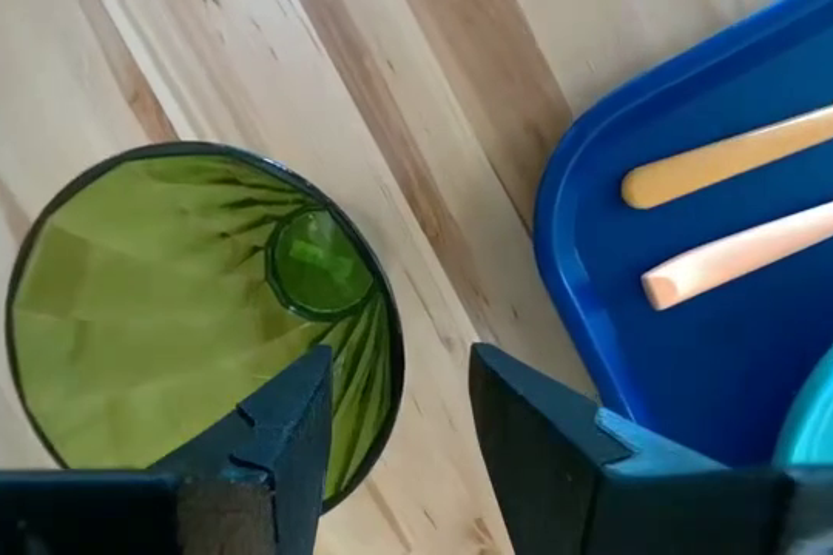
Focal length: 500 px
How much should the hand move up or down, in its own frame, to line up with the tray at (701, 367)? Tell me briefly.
The gripper should go 7.1 cm down.
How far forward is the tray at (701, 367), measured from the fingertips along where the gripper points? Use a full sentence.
The gripper's remaining advance to be level with the tray is 11.8 cm.
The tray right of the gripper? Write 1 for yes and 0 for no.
1
